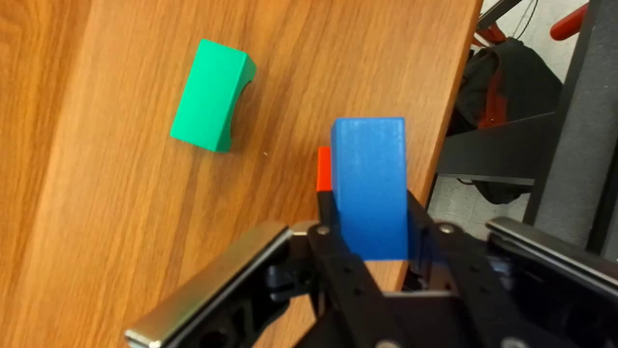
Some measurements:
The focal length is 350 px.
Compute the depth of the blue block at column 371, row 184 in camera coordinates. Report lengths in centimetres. 15.4 centimetres.
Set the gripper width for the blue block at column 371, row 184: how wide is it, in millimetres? 32 millimetres.
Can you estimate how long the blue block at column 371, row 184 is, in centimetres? 6.2 centimetres.
